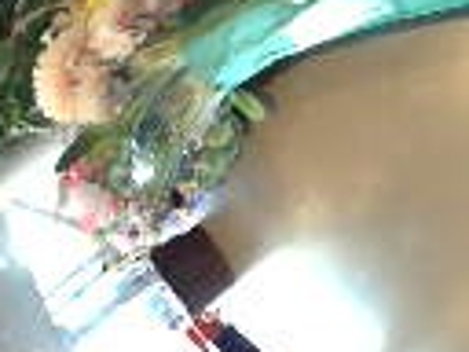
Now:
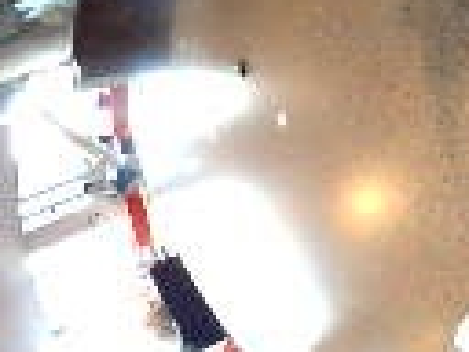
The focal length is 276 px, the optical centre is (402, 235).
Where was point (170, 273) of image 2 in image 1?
[230, 341]
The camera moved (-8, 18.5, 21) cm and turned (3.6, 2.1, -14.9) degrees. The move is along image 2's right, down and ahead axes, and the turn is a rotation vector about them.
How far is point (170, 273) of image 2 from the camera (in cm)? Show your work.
Match in image 1: (230, 341)
Lens distortion: too large to triangulate
Depth by eye ≈ 80.9 cm
